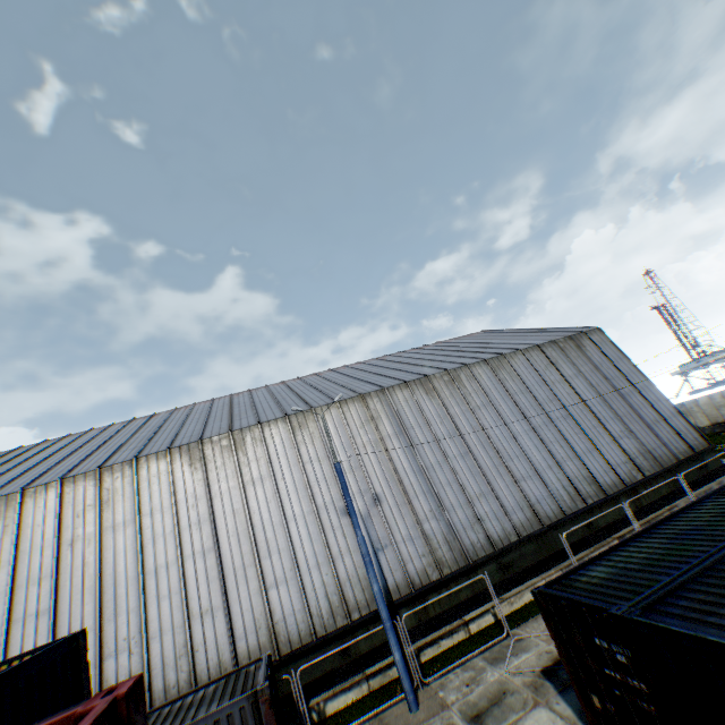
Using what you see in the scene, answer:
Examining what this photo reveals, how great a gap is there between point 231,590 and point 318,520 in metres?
4.28

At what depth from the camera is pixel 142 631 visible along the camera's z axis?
13516 millimetres

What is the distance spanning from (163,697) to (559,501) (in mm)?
18487

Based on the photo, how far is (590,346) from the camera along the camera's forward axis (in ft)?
83.2

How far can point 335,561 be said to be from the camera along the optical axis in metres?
15.7

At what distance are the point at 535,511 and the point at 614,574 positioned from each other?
33.5 feet

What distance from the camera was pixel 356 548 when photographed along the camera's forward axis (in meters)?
16.0

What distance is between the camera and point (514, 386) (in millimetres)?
22422

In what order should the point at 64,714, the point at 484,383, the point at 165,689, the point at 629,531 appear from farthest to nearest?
the point at 484,383 > the point at 629,531 > the point at 165,689 > the point at 64,714

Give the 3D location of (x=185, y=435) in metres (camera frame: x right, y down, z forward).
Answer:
(-9.55, 3.94, 19.53)

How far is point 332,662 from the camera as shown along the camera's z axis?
1384 cm

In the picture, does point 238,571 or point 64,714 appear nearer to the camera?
point 64,714

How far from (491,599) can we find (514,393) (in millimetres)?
11232

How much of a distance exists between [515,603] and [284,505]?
1073 cm

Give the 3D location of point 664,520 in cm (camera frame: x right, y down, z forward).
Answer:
(856, 448, 1028)

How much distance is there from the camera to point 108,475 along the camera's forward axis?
16.5 meters

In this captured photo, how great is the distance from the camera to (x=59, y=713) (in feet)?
6.66

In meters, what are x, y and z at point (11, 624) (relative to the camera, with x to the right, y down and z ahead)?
(-12.74, 9.53, 13.17)

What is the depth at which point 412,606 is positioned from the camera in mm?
15125

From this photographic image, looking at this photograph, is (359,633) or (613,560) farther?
(359,633)

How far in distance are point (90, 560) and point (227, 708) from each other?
960 cm

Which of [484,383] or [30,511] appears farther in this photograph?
[484,383]

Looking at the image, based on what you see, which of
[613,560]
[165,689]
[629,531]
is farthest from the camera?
[629,531]
